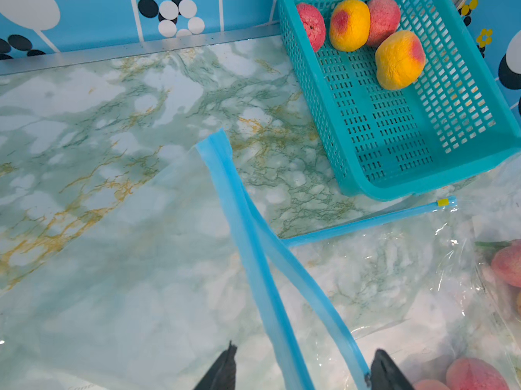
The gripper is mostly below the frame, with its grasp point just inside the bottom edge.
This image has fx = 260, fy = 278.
Is the fingertip distance to the basket at x=438, y=178 shorter than 50 cm? Answer in JSON.

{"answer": true}

Estimate how far the bag at x=141, y=280 sits to the left or right of the gripper tips. Answer in cm. Answer in JSON. Use signs: + is right.

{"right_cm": -17.4}

how far forward along the approach axis is the bag at x=141, y=280 relative to the finger tips
Answer in cm. Answer in JSON.

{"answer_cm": 16.3}

